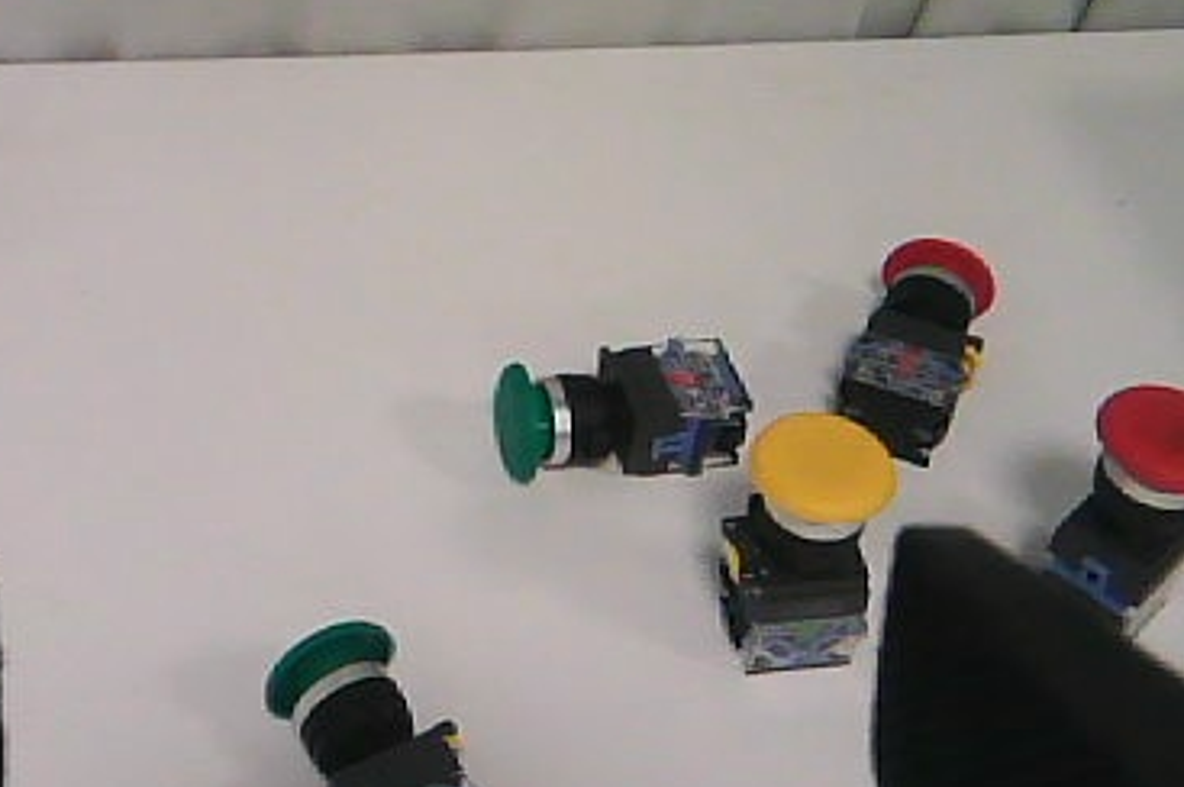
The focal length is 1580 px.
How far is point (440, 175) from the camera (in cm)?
62.8
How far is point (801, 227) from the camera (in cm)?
61.2
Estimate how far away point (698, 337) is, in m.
0.564
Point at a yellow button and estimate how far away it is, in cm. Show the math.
Position in the image: (824, 469)
Edge pixels: (753, 469), (895, 469)
Apparent size = 895 - 753 = 142 px
Real size ~ 3.8 cm
Distance = focal length * real size / apparent size = 1580 * 3.8 / 142 = 42.3 cm
